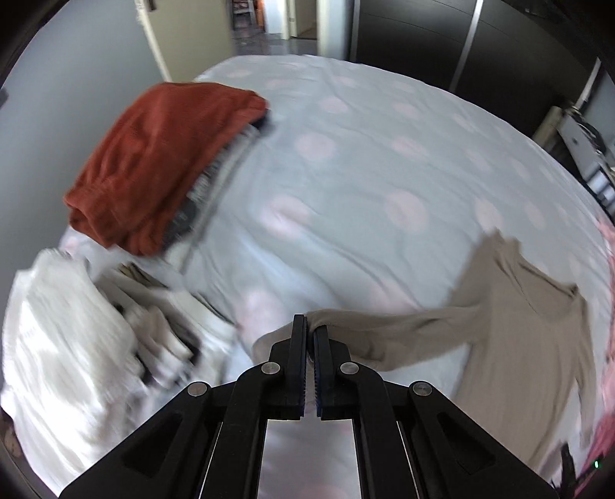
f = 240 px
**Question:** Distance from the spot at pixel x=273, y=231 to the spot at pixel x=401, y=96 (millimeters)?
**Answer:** 465

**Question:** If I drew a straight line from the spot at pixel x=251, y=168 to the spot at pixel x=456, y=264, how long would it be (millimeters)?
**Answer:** 336

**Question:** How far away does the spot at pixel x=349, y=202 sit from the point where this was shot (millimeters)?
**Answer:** 319

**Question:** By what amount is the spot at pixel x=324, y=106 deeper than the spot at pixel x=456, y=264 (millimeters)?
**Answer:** 129

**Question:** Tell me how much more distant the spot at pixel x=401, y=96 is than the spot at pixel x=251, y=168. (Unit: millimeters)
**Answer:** 93

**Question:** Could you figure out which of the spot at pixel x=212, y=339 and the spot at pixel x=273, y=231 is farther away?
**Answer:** spot at pixel x=273, y=231

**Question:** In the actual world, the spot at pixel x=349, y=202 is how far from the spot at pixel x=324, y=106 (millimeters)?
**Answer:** 252

